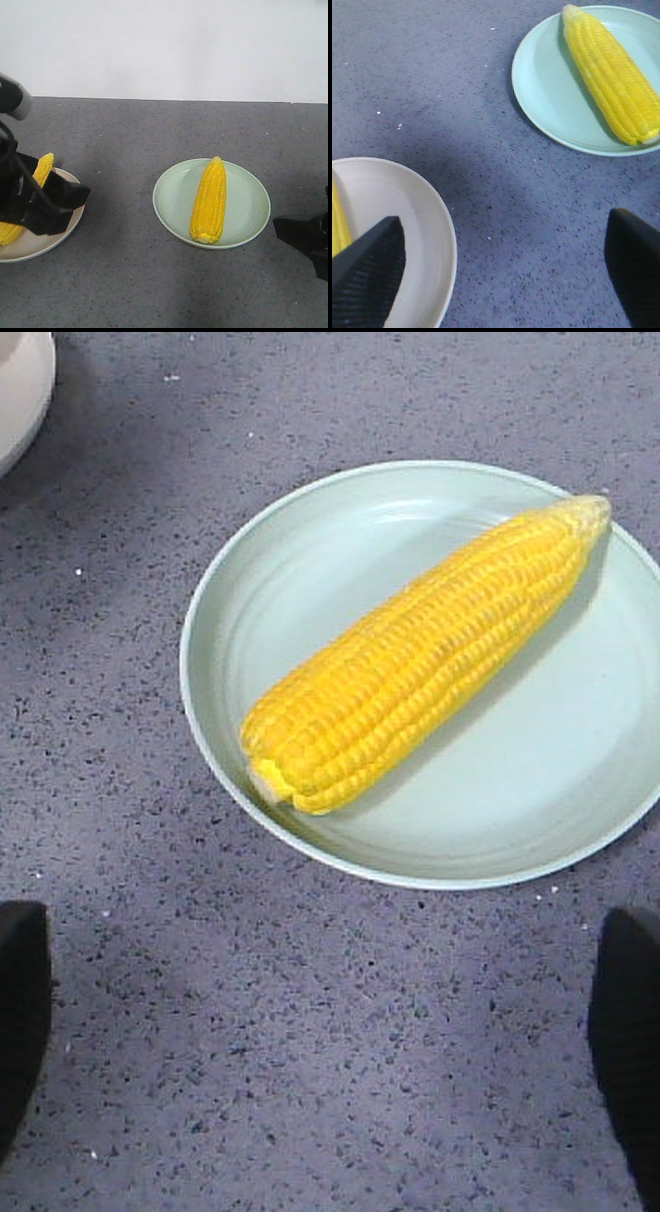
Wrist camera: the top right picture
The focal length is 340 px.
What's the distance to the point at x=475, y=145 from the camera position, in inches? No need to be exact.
~14 inches

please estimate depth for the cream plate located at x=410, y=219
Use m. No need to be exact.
~0.32 metres

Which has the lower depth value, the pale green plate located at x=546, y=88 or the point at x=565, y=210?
the point at x=565, y=210

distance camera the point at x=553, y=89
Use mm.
~373 millimetres

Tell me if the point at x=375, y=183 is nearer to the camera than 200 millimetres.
no

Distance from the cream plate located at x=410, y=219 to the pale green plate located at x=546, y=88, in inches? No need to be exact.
~8 inches

